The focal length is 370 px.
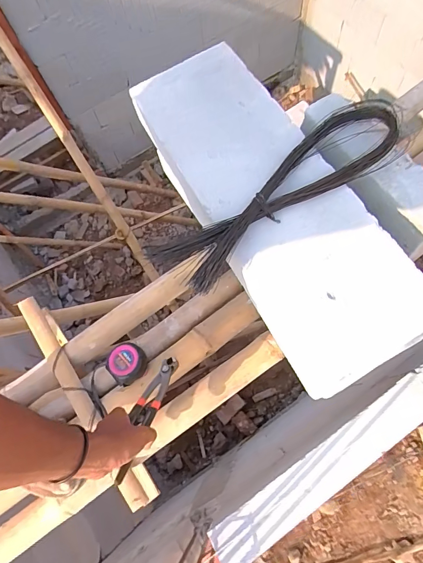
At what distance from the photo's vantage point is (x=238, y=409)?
2.648 m

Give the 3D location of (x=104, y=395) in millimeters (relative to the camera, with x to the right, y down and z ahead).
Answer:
(-210, 224, 732)

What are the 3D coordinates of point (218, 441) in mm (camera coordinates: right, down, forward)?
(49, 1152, 2681)

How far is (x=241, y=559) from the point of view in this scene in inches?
25.20

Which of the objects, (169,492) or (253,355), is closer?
(253,355)

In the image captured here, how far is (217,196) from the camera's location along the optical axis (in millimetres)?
583

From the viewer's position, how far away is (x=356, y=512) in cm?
230.8

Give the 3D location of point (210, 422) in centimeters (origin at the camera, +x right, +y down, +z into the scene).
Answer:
(-0.5, 101.1, 268.4)

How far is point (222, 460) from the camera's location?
2487 millimetres

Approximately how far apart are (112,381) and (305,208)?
48.8cm

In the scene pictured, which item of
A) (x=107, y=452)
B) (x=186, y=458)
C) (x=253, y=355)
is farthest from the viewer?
(x=186, y=458)

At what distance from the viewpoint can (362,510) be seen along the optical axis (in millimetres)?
2307

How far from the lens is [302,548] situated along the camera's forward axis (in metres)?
2.327

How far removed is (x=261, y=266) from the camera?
0.542 metres

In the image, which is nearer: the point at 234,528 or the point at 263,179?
the point at 263,179

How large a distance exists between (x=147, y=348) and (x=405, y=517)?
7.885 feet

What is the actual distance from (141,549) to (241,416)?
1596 mm

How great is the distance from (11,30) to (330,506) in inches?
134.57

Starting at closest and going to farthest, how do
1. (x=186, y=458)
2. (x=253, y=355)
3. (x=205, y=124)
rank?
(x=205, y=124)
(x=253, y=355)
(x=186, y=458)

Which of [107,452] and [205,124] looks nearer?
[107,452]

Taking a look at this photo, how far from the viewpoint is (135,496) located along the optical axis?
65.0cm

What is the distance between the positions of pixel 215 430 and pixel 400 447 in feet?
3.961

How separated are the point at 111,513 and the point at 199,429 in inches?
32.79
